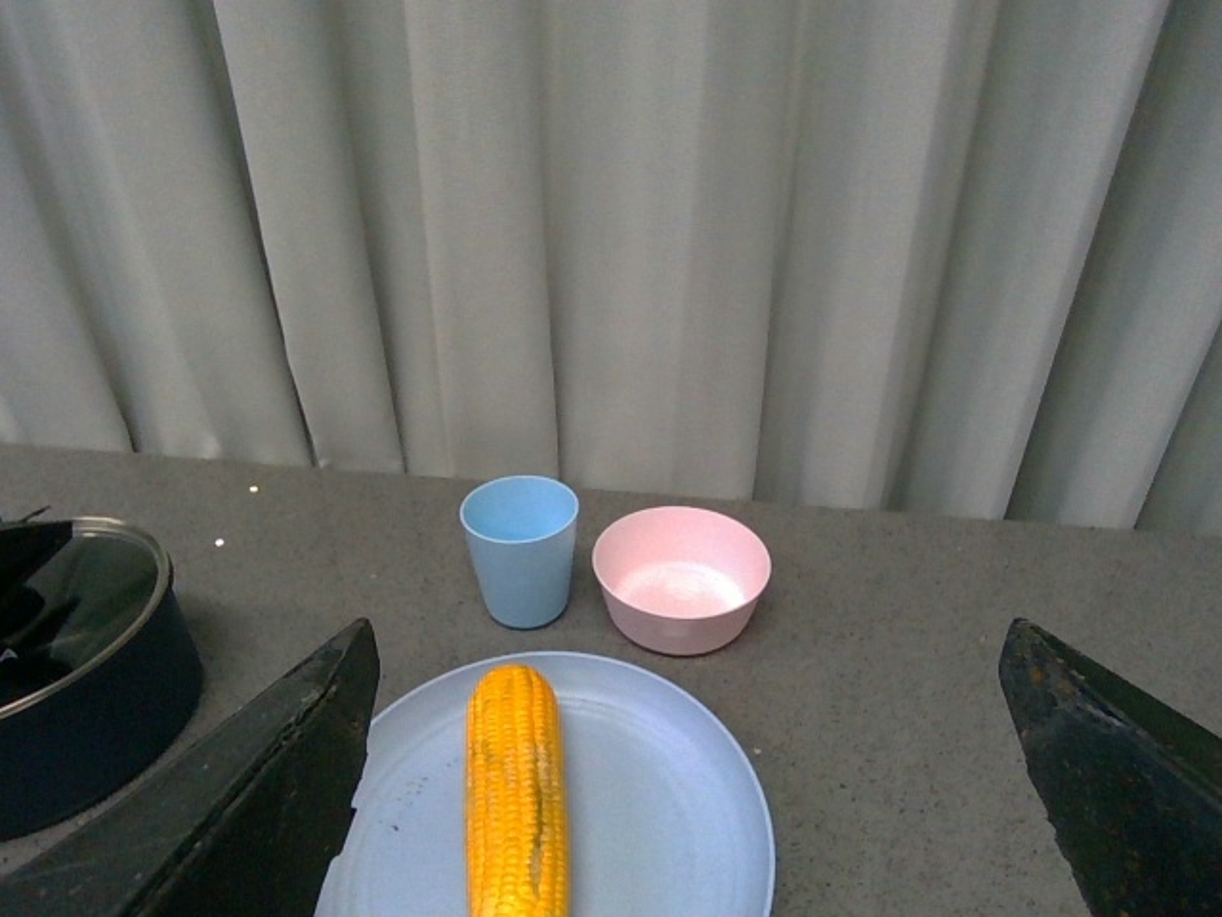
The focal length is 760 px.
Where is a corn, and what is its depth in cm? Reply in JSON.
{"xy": [516, 753], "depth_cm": 36.6}
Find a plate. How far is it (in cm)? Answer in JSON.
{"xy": [669, 807], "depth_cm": 39.3}
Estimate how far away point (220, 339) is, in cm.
63.4
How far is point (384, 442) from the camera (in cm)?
68.2
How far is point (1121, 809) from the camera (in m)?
0.079
